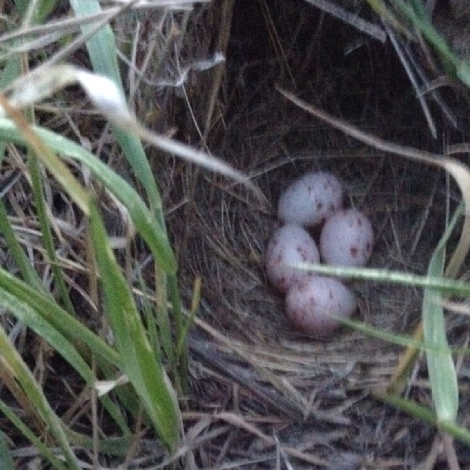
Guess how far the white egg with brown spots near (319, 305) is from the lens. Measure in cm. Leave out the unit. 35.8
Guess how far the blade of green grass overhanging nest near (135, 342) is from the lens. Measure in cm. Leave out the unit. 25.3
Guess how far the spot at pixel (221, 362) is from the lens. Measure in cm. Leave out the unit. 31.5
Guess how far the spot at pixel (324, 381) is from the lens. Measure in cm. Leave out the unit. 32.6
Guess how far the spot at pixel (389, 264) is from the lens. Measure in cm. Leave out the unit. 38.0
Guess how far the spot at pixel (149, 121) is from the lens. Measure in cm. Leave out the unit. 31.4
